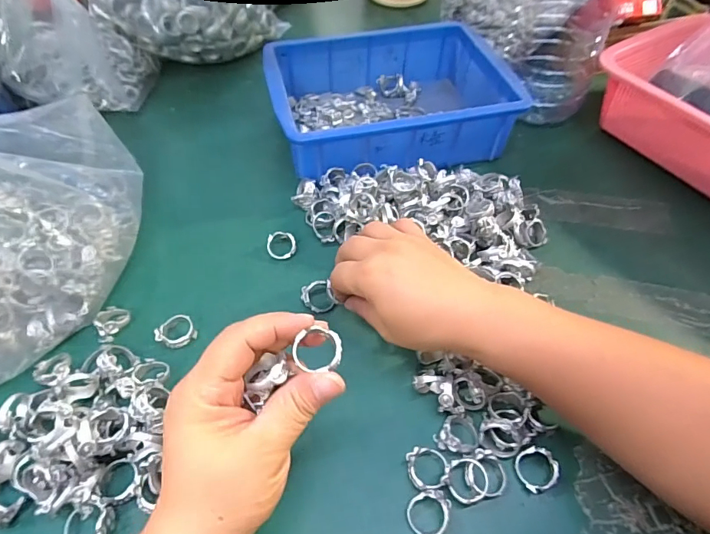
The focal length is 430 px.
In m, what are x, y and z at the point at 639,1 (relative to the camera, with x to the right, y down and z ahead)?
(0.324, -0.302, 0.493)

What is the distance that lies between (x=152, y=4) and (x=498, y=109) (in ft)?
1.324

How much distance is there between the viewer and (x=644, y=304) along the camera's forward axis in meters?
0.363

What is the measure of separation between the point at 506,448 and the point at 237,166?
361 mm

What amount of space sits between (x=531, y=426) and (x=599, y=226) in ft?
0.721

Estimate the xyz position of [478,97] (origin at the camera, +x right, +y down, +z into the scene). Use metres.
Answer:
(0.141, -0.194, 0.492)

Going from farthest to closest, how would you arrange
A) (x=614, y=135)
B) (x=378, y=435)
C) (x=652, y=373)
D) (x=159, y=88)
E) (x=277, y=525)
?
(x=159, y=88) > (x=614, y=135) > (x=378, y=435) > (x=277, y=525) > (x=652, y=373)

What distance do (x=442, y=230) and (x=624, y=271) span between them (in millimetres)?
170

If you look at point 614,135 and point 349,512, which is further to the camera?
point 614,135

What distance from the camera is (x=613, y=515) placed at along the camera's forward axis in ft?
0.887

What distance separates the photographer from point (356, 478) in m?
0.281

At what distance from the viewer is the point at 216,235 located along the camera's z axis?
401 millimetres

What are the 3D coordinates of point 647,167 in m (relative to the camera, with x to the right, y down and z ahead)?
(0.312, -0.106, 0.461)

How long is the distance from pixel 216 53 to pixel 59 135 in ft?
0.777

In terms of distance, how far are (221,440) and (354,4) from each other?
0.715m

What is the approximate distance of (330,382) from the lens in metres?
0.211

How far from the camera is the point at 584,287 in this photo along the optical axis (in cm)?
37.4

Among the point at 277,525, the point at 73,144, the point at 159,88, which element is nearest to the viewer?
the point at 277,525

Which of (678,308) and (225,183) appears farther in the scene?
(225,183)

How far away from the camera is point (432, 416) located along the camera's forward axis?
0.993 ft

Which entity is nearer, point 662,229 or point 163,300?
point 163,300

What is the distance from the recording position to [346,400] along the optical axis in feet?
1.021

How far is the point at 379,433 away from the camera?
0.298 meters
